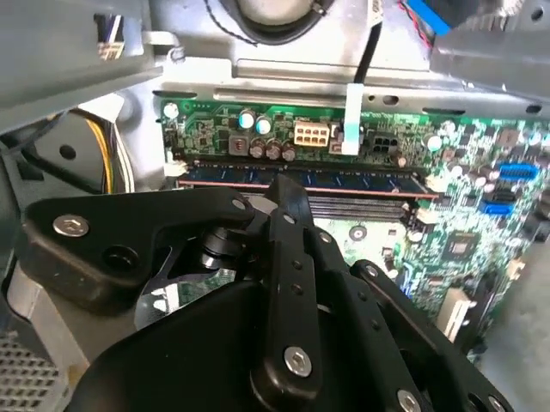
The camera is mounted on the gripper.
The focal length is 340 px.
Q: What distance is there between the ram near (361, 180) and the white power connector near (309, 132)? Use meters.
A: 0.038 m
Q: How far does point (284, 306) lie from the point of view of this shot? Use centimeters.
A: 7.3 cm
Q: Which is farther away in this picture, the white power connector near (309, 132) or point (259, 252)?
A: the white power connector near (309, 132)
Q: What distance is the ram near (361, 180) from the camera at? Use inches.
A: 7.3 in
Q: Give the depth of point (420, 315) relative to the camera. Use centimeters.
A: 10.2 cm
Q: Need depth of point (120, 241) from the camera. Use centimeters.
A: 7.2 cm
